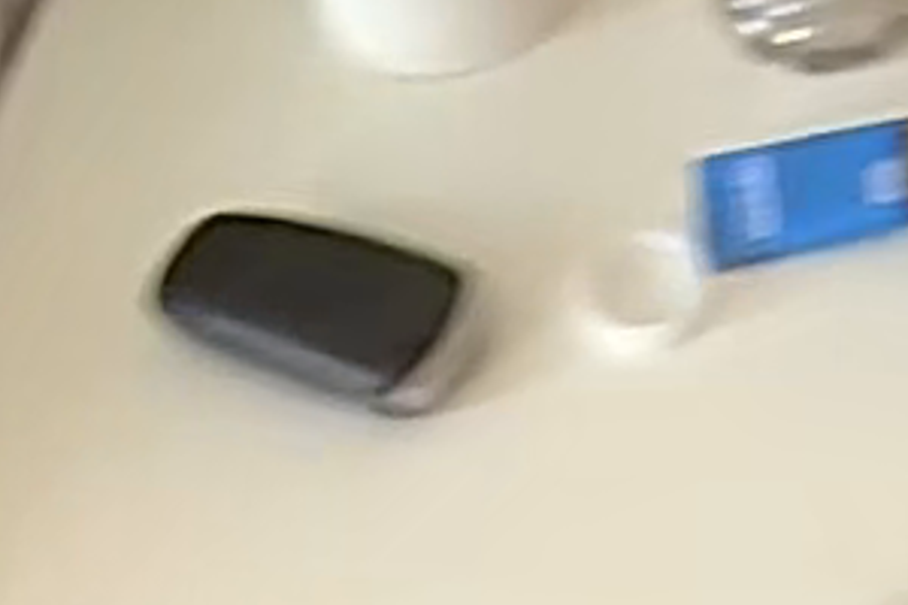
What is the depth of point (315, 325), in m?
0.49
